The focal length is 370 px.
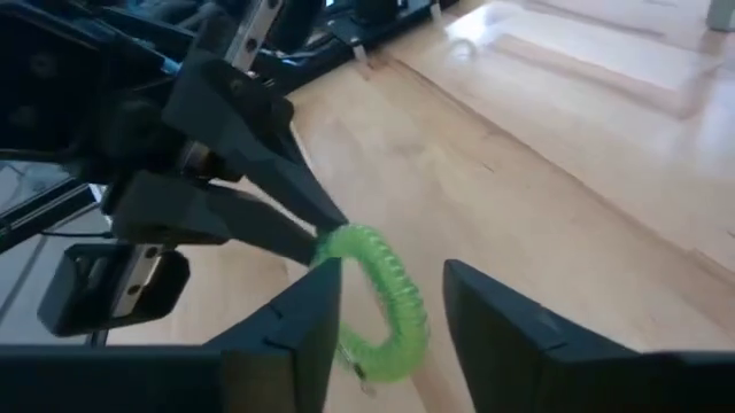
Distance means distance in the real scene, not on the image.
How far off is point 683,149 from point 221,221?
24.6 centimetres

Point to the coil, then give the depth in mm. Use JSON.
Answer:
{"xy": [339, 248], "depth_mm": 123}

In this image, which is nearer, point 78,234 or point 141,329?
point 141,329

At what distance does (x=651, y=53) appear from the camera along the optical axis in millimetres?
272

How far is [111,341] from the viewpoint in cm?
27.8

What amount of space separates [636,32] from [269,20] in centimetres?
30.1

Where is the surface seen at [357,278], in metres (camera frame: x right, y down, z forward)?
(-0.005, 0.042, 0.231)

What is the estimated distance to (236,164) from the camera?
0.442 feet

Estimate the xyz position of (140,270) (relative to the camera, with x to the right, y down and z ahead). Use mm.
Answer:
(-99, 26, 164)

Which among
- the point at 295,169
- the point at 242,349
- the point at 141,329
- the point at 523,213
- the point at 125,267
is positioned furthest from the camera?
the point at 141,329

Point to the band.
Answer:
[385, 291]

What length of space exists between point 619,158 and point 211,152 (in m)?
0.226

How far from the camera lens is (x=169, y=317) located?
0.271 metres

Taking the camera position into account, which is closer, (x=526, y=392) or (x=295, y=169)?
(x=526, y=392)

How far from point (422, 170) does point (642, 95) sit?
0.154m

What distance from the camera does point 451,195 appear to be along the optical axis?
24.9cm

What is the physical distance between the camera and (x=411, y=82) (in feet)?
1.231

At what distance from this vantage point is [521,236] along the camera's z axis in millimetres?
208

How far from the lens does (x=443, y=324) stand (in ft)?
0.623
